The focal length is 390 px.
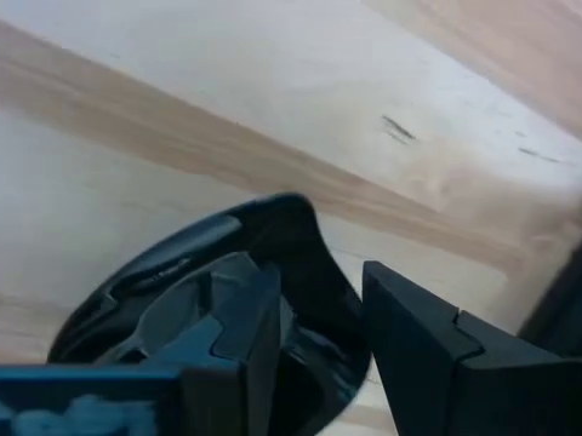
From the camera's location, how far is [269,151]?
0.117 metres

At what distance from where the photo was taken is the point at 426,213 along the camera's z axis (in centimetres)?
13.6

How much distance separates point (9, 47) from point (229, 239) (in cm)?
7.2

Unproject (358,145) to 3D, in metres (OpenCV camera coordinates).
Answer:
(0.021, -0.022, 0.122)

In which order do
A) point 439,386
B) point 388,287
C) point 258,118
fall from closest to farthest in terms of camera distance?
point 439,386
point 388,287
point 258,118

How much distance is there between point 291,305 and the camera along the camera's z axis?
0.384ft

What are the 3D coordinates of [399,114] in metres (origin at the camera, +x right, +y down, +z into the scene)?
(0.033, -0.032, 0.121)

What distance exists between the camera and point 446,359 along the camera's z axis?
6.2cm

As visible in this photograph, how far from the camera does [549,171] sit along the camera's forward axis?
140 millimetres

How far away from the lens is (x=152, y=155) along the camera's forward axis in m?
0.110

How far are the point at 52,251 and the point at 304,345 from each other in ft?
0.257

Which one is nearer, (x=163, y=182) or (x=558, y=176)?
(x=163, y=182)

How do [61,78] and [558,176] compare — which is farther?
[558,176]

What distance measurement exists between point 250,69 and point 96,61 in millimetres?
39

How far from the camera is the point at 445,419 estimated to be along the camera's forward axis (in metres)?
0.063

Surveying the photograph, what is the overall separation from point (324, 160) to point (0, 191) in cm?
9.0

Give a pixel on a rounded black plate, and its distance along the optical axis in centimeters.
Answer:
[198,302], 11.2 centimeters

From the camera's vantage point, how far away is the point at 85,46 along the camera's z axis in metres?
0.097
